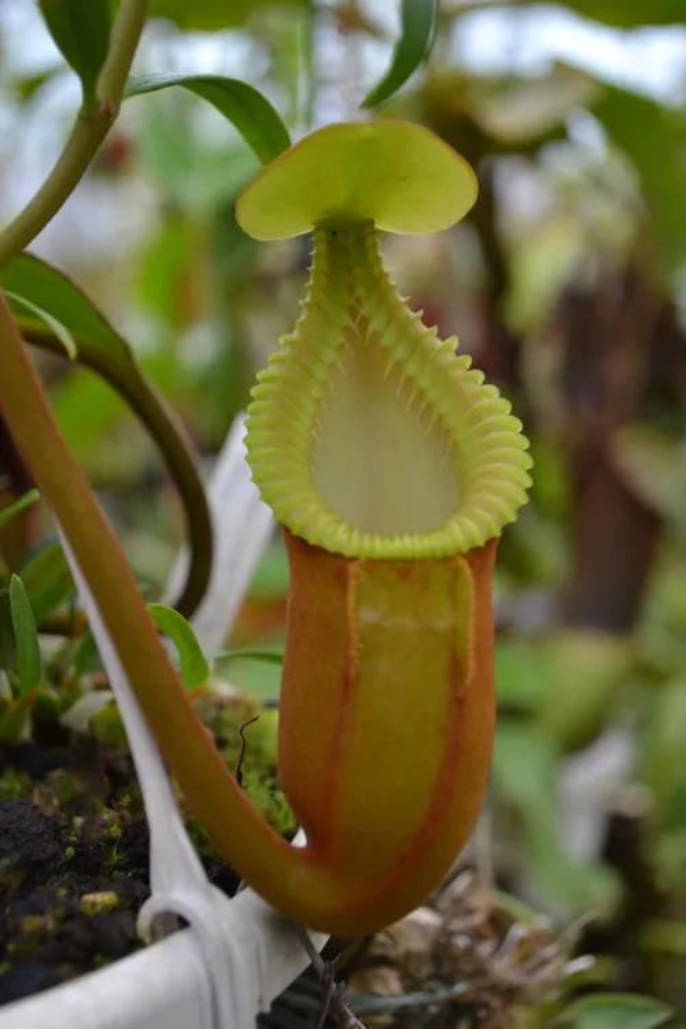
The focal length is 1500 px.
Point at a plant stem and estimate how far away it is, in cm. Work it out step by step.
Location: (166, 446)
Endpoints: (78, 336), (205, 592)
Apparent size = sqrt((205 - 78)^2 + (592 - 336)^2) = 286 px
Physical size: about 6.5 cm
Distance from the camera = focal length * physical size / apparent size = 1500 * 6.5 / 286 = 34.1 cm
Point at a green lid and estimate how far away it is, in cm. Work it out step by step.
Location: (360, 181)
Endpoints: (239, 198), (472, 170)
Apparent size = sqrt((472 - 239)^2 + (198 - 170)^2) = 235 px
Physical size: about 4.1 cm
Distance from the camera = focal length * physical size / apparent size = 1500 * 4.1 / 235 = 26.2 cm
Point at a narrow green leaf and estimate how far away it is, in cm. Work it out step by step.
Location: (228, 106)
Endpoints: (132, 76), (290, 137)
Apparent size = sqrt((290 - 132)^2 + (137 - 76)^2) = 169 px
Physical size: about 3.4 cm
Distance from the camera = focal length * physical size / apparent size = 1500 * 3.4 / 169 = 30.2 cm
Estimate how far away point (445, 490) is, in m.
0.29
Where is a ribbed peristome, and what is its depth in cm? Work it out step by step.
Location: (423, 395)
Endpoints: (316, 231), (458, 552)
Apparent size = sqrt((458 - 316)^2 + (552 - 231)^2) = 351 px
Physical size: about 6.4 cm
Distance from the camera = focal length * physical size / apparent size = 1500 * 6.4 / 351 = 27.4 cm
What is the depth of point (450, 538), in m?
0.26
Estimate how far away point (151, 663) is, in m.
0.25
